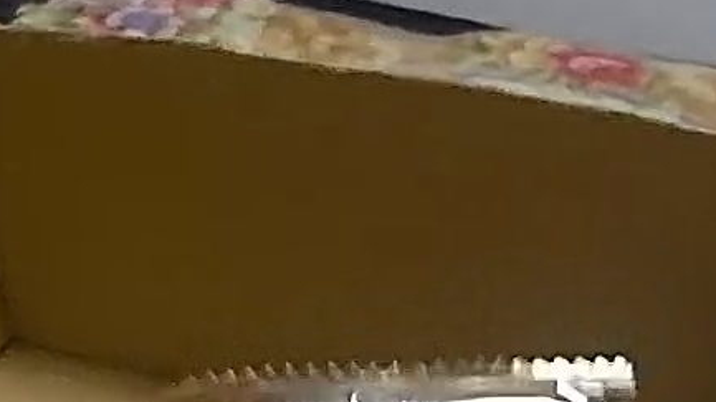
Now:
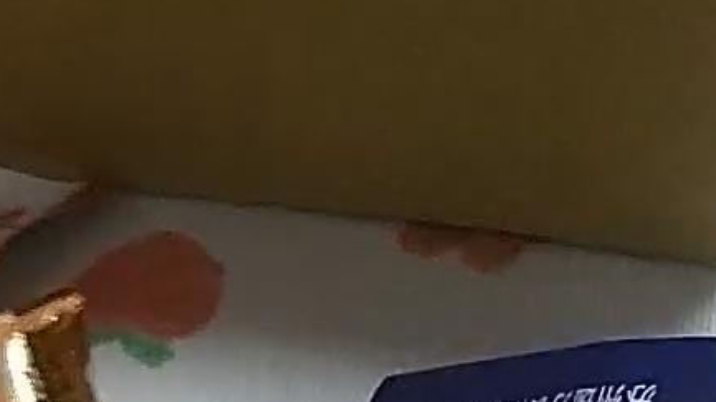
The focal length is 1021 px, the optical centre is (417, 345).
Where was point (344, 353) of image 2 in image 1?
out of view
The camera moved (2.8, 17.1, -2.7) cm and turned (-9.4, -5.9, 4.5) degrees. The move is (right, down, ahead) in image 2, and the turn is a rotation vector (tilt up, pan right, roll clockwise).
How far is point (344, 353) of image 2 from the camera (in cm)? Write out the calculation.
In image 1: out of view, so can't triangulate
Depth ≈ 18.9 cm
